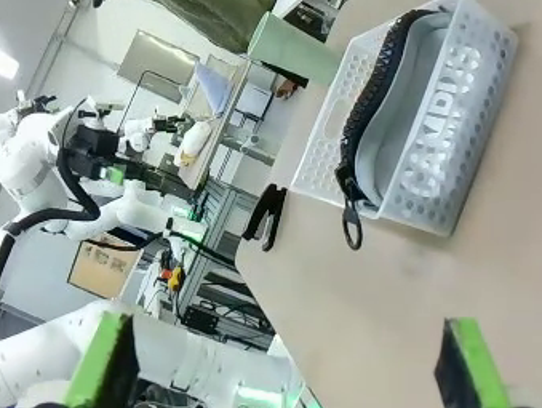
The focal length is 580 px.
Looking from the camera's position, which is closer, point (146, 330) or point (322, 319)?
point (322, 319)

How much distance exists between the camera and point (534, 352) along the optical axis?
1.074ft

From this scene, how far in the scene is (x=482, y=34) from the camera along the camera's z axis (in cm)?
45.5

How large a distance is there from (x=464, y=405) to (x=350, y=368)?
1.423ft

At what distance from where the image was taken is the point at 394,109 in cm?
48.6

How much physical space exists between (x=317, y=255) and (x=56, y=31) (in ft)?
15.402

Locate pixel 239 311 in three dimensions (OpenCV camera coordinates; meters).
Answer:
(-0.142, 0.485, 2.593)

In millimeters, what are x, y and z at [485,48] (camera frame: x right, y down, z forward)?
(183, -129, 458)

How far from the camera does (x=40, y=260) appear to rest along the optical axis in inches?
178.41

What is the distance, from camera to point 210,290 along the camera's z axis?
2530mm

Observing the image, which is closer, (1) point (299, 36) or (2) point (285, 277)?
(2) point (285, 277)

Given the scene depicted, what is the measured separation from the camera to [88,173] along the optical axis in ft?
3.238

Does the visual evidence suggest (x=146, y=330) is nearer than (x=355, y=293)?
No

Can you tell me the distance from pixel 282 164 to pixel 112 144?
0.328m

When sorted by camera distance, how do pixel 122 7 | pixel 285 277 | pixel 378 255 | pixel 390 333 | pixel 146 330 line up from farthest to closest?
pixel 122 7 > pixel 146 330 > pixel 285 277 > pixel 378 255 > pixel 390 333

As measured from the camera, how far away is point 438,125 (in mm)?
463

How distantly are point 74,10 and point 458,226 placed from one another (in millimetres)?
4968

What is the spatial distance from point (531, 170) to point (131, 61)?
486.0cm

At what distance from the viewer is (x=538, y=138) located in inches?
15.91

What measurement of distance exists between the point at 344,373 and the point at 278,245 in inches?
15.84

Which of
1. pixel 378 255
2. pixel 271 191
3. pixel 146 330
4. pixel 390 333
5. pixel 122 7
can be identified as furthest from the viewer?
pixel 122 7

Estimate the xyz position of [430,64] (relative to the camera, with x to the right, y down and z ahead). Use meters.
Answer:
(0.141, -0.120, 0.485)

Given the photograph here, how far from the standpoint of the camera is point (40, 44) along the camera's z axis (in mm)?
4599
